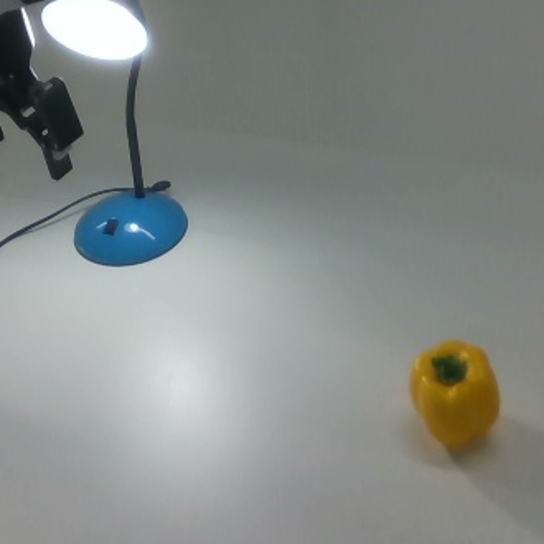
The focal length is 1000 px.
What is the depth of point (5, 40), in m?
0.803
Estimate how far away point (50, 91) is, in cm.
81.7
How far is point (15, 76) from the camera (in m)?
0.824
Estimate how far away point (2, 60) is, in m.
0.809
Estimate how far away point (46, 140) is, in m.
0.852
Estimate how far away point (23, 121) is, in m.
0.846
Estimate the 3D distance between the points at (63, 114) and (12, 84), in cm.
4.8
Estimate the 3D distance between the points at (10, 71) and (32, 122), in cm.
5.2
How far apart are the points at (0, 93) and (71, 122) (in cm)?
6.5
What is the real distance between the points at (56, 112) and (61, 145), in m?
0.029
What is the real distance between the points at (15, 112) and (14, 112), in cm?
0.1
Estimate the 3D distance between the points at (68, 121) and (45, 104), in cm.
3.5
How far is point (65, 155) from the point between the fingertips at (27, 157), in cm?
6.1
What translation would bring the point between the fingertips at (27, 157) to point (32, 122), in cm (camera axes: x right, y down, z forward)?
1.7, -2.8, -6.9
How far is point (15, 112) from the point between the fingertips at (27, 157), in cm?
8.2
